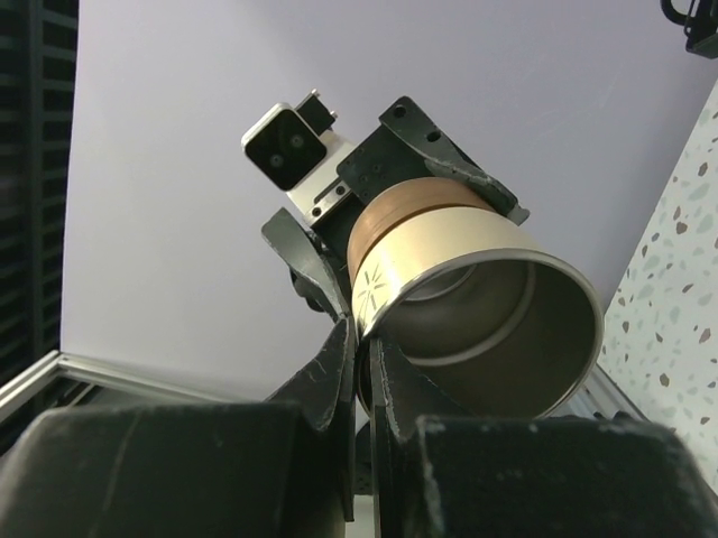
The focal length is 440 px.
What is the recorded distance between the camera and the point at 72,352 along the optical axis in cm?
82.8

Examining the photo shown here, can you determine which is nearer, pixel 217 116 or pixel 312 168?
pixel 312 168

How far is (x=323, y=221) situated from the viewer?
0.820ft

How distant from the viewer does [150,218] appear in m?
0.734

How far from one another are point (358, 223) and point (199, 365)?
2.460ft

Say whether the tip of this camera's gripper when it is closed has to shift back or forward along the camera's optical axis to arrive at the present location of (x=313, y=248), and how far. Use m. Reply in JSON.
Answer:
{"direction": "forward", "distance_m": 0.085}

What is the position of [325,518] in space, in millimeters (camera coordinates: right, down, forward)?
(-6, 35, 62)

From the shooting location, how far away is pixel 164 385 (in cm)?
83.2

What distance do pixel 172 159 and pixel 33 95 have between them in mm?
1916

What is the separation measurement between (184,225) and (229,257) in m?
0.089

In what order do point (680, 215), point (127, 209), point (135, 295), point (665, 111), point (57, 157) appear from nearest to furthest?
point (680, 215) → point (665, 111) → point (127, 209) → point (135, 295) → point (57, 157)

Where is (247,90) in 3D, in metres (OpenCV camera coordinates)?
(-0.182, -0.281, 0.664)

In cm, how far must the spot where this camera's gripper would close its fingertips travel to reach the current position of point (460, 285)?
5.2

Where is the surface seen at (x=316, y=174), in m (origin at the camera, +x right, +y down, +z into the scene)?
(-0.032, -0.063, 0.273)

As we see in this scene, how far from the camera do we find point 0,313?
222.1 cm

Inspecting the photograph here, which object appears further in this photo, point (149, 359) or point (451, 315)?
point (149, 359)

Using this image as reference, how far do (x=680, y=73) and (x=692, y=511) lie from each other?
809mm

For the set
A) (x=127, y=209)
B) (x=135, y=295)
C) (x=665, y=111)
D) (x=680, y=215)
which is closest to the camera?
(x=680, y=215)

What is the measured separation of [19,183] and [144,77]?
1982 mm

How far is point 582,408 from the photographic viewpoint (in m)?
0.717

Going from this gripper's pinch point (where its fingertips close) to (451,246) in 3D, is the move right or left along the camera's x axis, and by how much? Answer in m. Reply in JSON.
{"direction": "right", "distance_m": 0.024}

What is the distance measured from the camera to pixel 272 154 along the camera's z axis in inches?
10.73

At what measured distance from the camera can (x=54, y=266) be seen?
8.129 ft

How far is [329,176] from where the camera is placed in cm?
26.9

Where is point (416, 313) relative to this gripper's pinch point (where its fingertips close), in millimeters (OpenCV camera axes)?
(21, -3, 31)

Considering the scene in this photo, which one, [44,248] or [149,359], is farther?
[44,248]

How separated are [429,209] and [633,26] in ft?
2.218
